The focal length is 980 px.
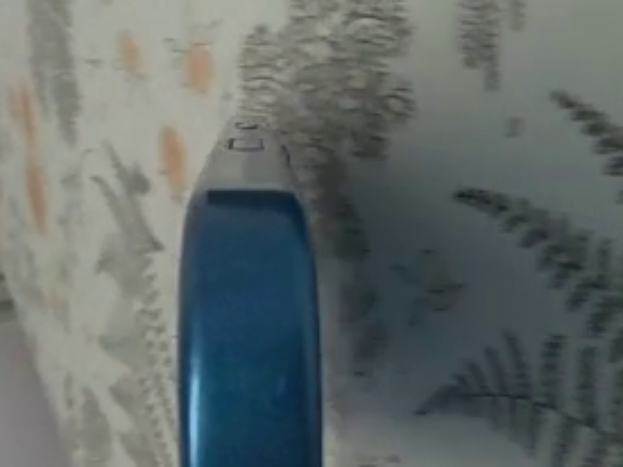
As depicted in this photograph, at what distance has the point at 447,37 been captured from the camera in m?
0.145

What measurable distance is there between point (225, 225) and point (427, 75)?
8.3 centimetres

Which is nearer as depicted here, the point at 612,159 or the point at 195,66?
the point at 612,159

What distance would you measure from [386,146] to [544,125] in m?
0.041

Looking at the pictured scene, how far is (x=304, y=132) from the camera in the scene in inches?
7.57

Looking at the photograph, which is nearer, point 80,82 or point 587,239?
point 587,239

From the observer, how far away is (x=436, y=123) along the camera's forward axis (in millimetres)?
151

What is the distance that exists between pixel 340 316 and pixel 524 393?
55 millimetres

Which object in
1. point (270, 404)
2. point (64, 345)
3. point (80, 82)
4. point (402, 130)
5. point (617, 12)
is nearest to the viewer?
point (270, 404)

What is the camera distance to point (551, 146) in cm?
12.9

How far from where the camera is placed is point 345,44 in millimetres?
173

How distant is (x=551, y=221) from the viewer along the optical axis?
13.2 centimetres

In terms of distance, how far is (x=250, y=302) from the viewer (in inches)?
2.83

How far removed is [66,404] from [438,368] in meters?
0.356

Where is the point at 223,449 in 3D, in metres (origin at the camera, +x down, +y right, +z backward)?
(0.015, -0.006, -0.070)

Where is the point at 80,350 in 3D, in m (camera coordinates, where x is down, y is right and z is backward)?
(0.052, -0.103, -0.432)

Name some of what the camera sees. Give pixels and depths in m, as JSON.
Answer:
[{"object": "blue phone", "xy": [252, 363], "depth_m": 0.071}]

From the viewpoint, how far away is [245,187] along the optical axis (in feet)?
0.264
